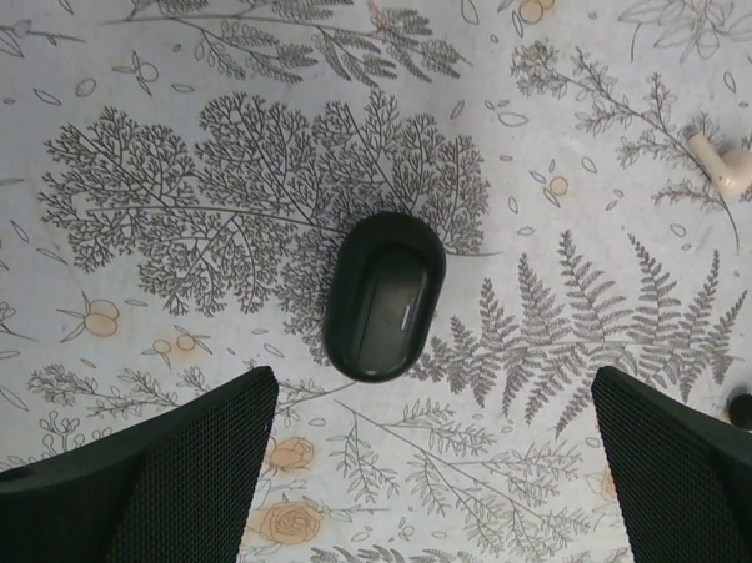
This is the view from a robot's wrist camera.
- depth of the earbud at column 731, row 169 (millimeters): 207
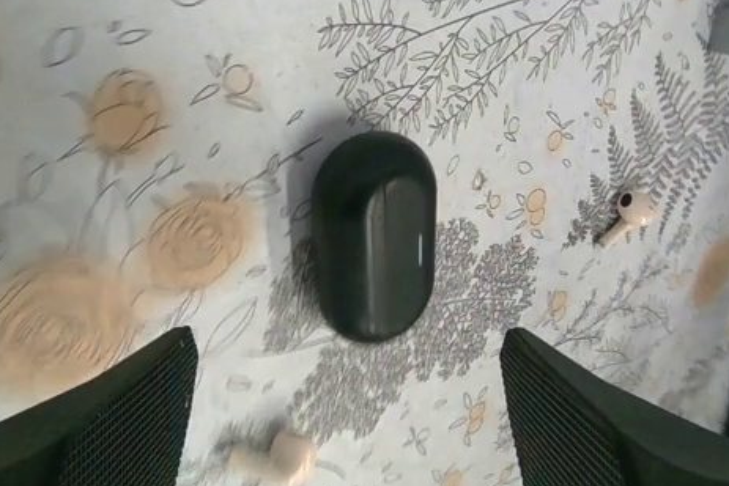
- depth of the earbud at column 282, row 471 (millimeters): 217
